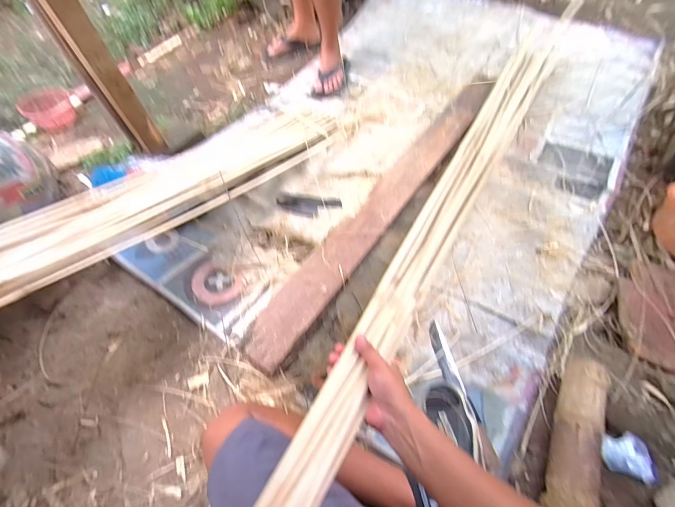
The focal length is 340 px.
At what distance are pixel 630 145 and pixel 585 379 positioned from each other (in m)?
0.840

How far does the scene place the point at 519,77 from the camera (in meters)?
1.171

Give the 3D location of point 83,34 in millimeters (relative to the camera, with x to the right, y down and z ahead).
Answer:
(-630, -544, 851)

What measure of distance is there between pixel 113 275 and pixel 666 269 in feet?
4.885

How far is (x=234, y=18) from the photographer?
175.1 cm

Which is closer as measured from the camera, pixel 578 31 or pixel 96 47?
pixel 96 47

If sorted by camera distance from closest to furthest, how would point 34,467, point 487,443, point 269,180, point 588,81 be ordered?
point 487,443, point 34,467, point 269,180, point 588,81

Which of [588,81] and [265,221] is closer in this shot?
[265,221]

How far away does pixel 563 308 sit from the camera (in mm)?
831

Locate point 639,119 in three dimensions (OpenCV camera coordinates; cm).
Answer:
(98.8, -43.9, 112.4)

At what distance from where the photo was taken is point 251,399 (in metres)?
0.745

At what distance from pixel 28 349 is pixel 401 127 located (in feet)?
4.222

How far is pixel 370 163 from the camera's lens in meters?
1.201

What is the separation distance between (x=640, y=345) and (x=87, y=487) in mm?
1202

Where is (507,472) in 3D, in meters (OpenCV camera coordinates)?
(0.322, 0.415, 0.650)

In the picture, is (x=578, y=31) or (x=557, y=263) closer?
(x=557, y=263)

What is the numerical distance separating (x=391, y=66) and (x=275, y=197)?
0.836 meters

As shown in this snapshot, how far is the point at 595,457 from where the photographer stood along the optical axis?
1.980ft

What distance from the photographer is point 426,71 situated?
4.625 ft

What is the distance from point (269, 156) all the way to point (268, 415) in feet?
2.587

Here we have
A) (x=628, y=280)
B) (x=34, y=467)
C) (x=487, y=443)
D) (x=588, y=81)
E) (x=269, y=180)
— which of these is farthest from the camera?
(x=588, y=81)

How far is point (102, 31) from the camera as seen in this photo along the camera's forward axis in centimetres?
191.0

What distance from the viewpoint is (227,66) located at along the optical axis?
1594mm
